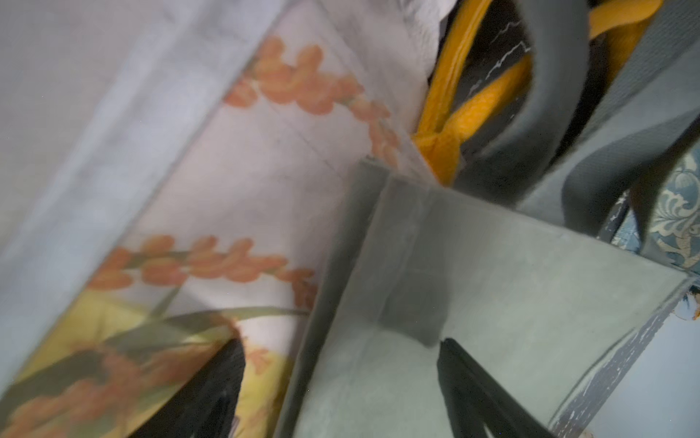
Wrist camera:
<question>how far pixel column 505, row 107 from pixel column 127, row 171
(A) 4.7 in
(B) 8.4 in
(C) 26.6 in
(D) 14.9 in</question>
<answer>(A) 4.7 in</answer>
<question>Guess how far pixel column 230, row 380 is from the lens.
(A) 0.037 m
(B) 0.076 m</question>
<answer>(B) 0.076 m</answer>
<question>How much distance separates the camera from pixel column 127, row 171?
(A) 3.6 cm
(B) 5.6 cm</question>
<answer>(B) 5.6 cm</answer>
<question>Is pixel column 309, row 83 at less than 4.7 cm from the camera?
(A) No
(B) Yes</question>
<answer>(A) No</answer>
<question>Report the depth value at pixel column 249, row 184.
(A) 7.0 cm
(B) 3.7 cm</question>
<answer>(A) 7.0 cm</answer>
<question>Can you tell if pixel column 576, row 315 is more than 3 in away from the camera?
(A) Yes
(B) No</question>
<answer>(A) Yes</answer>
